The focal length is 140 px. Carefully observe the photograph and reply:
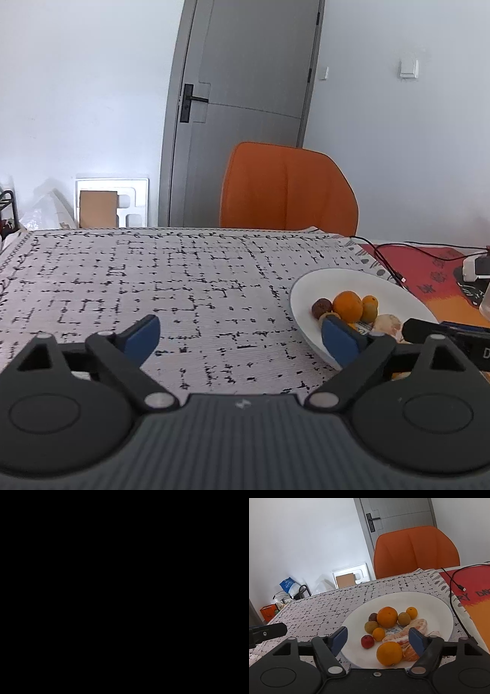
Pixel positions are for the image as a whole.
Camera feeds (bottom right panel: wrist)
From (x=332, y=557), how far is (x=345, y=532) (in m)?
0.365

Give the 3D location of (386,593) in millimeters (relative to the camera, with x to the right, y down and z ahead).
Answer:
(50, -9, 412)

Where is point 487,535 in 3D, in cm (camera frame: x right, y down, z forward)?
(73.4, -38.4, 59.3)

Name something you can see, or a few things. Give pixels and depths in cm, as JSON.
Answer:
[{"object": "big white round plate", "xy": [433, 602], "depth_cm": 25.9}]

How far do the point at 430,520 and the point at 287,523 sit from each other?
1.876 meters

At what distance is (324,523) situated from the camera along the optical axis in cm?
153.7

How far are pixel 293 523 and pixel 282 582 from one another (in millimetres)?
835

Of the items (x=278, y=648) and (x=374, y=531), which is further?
(x=374, y=531)

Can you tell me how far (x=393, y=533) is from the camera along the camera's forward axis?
734 mm

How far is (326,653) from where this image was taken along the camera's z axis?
7.2 centimetres

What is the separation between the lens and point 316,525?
1.554 m

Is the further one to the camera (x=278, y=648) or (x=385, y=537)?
(x=385, y=537)

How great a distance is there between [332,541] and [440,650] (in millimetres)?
1798

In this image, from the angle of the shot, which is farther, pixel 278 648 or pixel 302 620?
pixel 302 620

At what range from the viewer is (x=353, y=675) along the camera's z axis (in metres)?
0.055

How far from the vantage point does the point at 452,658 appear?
0.519 feet

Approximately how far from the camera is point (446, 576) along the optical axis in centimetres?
39.3

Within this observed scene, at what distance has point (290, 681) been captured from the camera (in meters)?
0.044
